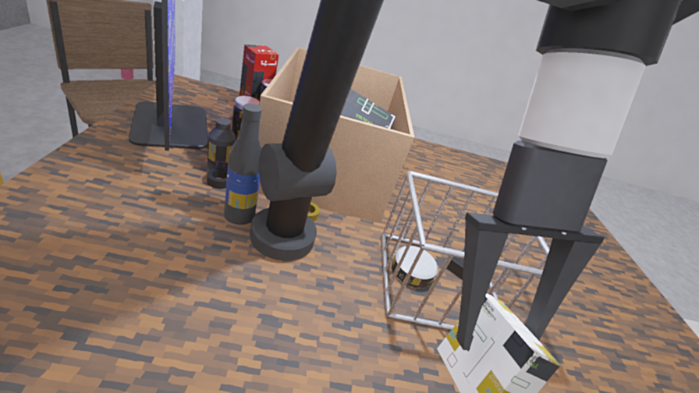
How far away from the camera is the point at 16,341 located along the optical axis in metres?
0.452

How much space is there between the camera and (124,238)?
0.620 meters

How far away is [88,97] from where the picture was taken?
1.732 meters

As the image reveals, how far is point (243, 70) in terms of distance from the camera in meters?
1.019

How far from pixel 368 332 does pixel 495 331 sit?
316 mm

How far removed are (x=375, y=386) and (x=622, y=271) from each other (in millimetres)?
782

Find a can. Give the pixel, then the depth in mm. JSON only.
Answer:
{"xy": [421, 270], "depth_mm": 695}

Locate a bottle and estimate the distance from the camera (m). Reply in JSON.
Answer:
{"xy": [244, 169], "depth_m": 0.646}

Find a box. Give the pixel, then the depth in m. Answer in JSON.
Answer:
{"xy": [498, 355], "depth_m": 0.298}

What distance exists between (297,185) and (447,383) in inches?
14.83

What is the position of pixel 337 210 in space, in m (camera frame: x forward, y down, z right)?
(0.826, 0.030, -0.027)

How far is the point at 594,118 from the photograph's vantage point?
0.234 meters

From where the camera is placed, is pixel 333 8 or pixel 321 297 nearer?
pixel 333 8

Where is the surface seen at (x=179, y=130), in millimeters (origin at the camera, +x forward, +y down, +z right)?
(915, -162, -418)

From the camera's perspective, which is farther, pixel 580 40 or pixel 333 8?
pixel 333 8

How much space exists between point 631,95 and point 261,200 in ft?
2.205

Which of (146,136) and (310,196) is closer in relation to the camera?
(310,196)

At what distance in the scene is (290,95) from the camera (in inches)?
42.47

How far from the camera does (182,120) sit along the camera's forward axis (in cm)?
95.9

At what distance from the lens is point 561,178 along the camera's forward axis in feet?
0.863
